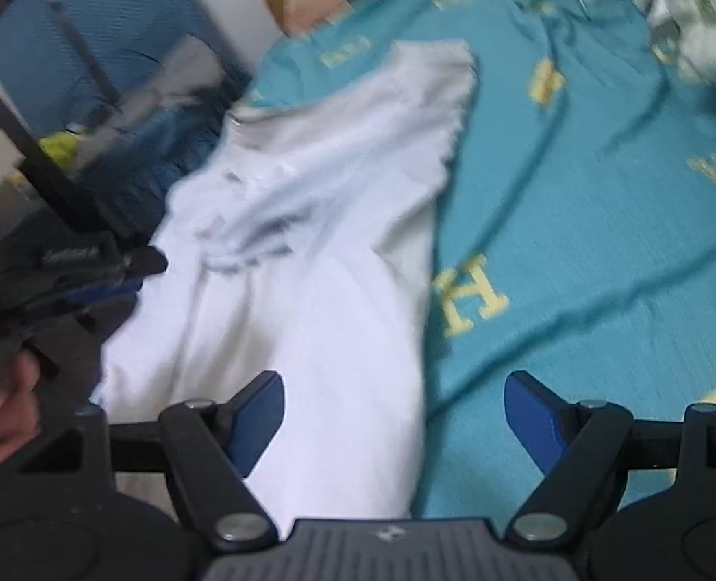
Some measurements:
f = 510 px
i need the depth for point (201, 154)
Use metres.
It's about 1.058m away.
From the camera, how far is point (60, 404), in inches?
About 51.3in from the camera.
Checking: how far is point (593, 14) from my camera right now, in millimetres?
The camera is 490mm from point (593, 14).
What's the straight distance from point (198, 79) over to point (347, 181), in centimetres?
approx 85.7cm
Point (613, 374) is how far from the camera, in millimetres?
219mm from the camera.
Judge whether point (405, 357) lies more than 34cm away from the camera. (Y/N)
N
